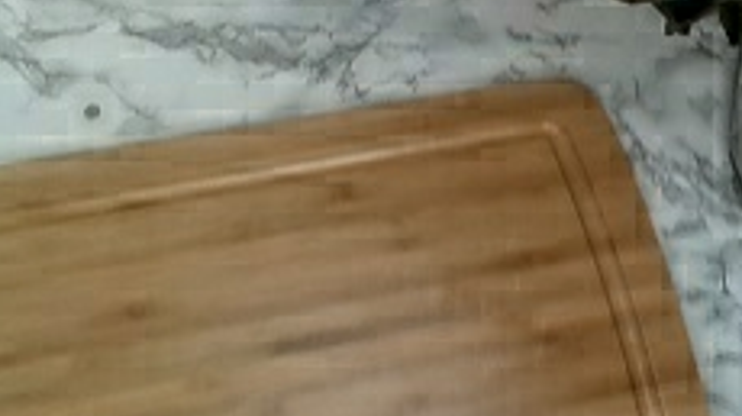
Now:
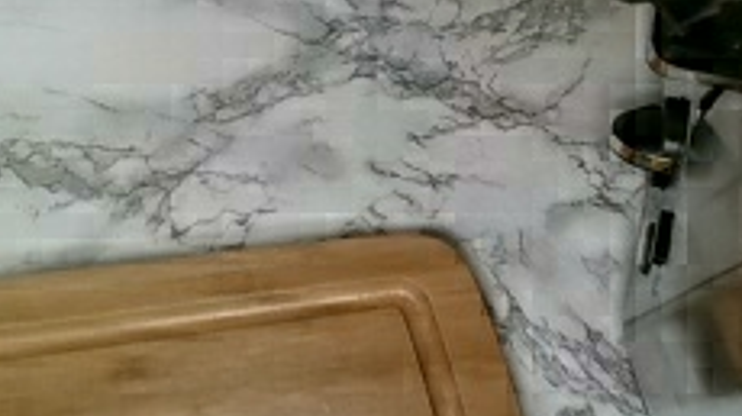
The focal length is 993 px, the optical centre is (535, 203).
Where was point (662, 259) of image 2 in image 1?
out of view
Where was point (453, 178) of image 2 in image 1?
[576, 39]
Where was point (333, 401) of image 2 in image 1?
[501, 213]
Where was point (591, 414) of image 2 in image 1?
[703, 223]
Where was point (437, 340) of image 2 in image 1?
[578, 163]
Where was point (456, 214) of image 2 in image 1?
[582, 67]
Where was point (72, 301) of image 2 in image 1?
[290, 143]
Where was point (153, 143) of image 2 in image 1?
[334, 22]
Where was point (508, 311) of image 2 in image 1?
[630, 144]
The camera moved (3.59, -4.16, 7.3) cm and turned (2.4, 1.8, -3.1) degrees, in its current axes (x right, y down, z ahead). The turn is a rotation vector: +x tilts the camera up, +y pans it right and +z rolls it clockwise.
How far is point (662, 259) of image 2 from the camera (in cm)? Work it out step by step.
Match in image 1: out of view, so can't triangulate
Estimated depth: about 27.3 cm
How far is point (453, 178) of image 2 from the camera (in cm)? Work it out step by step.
Match in image 1: (576, 39)
Lens distortion: small
Corrected for the turn = (576, 39) rotated by (-2.4, -1.8, 3.1) degrees = (552, 83)
Disparity in x = 552 - 453 = 99 px
Pixels from centre = 552 - 535 = 17 px
Depth = (focal length * move right - pixels from centre * move ahead) / disparity = (993 * 3.59 - 17 * 7.3) / 99 = (3564.87 - 124.1) / 99 = 3440.77 / 99 = 34.8 cm
